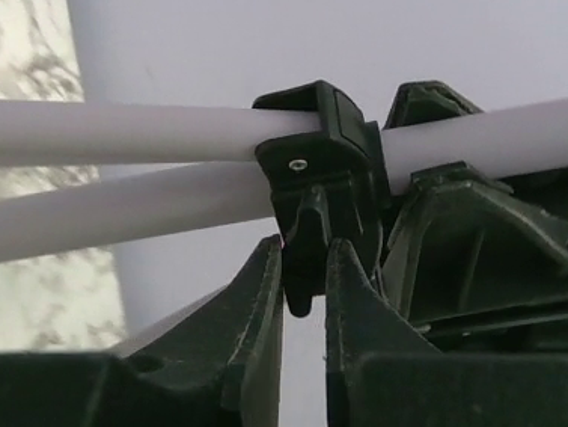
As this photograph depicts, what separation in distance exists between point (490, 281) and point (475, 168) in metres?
0.067

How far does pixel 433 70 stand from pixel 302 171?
607 millimetres

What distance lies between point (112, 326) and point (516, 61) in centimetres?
57.0

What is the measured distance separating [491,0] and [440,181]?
632 millimetres

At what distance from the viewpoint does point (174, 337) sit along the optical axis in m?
0.088

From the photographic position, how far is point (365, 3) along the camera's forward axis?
0.710m

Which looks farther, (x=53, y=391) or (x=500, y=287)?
(x=500, y=287)

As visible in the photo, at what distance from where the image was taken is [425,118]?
6.47 inches

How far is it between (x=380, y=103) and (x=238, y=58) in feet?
0.609

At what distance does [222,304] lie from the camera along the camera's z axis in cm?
10.1

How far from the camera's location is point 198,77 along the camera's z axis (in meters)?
0.743

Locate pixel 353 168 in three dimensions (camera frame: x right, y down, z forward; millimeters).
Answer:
(17, -11, 146)

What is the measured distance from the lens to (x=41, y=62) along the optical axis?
2.091ft

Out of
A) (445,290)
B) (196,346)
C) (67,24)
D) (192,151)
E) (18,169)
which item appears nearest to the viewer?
(196,346)

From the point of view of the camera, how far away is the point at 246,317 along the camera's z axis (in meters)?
0.095

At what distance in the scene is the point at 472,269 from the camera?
192 millimetres

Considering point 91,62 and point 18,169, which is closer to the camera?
point 18,169

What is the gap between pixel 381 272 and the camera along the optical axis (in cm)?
18.9

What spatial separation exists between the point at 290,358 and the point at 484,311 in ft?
1.821

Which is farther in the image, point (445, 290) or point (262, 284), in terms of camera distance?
point (445, 290)

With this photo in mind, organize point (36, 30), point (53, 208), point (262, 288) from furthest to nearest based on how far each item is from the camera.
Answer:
point (36, 30)
point (53, 208)
point (262, 288)

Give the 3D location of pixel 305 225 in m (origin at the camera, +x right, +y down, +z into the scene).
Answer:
(0.005, 0.003, 0.138)

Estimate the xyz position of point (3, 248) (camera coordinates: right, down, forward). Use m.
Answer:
(-0.079, 0.010, 0.175)
